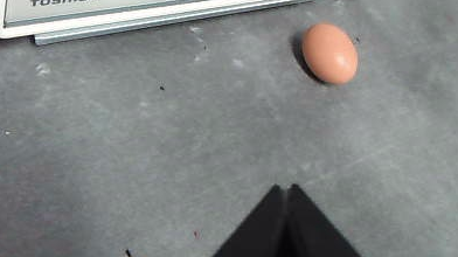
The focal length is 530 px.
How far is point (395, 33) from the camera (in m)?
0.561
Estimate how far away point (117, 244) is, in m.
0.313
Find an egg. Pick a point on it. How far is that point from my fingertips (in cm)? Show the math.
Where the fingertips would meet: pixel (291, 199), depth ≈ 12.3 cm
Egg: pixel (328, 50), depth ≈ 45.2 cm
Ahead = object depth − fingertip depth = 45.2 − 12.3 = 32.9 cm
Right of the fingertips ≈ 3.5 cm
Down from the fingertips ≈ -4.8 cm
Total distance = √(ahead² + right² + down²) = √(32.9² + 3.5² + (-4.8)²) = 33.4 cm
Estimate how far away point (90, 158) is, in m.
0.336
